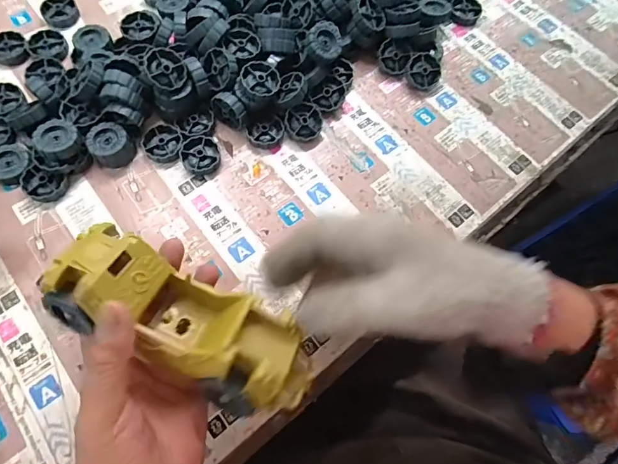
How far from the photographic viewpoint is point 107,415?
0.219 m

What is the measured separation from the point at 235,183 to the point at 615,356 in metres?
0.324

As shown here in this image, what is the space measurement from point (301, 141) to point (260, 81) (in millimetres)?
71

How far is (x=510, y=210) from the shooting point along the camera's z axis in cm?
42.8

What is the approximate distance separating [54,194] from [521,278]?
38.9 centimetres

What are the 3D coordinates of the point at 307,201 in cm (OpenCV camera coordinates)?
(-0.2, -3.1, 39.3)

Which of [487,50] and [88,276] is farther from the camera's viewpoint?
[487,50]

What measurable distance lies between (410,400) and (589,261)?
822 mm

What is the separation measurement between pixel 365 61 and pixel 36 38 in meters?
0.368

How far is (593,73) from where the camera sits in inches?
18.72

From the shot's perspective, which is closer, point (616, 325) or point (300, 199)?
point (616, 325)

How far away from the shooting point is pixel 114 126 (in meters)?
0.376

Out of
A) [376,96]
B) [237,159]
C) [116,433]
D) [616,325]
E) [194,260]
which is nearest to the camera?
[116,433]

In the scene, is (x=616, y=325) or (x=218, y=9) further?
(x=218, y=9)

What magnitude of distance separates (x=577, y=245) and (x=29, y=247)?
1.117 meters

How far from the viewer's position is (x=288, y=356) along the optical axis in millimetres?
246

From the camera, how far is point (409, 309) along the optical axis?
234mm

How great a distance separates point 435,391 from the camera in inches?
16.69

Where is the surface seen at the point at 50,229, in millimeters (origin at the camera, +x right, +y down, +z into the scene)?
(-240, -3, 360)

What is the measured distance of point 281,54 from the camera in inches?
15.83

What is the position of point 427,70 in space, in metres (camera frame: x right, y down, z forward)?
(0.131, -0.181, 0.439)

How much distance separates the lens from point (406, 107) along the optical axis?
1.452 feet

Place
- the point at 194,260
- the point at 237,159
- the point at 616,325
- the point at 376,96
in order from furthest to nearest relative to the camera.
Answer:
the point at 376,96, the point at 237,159, the point at 194,260, the point at 616,325
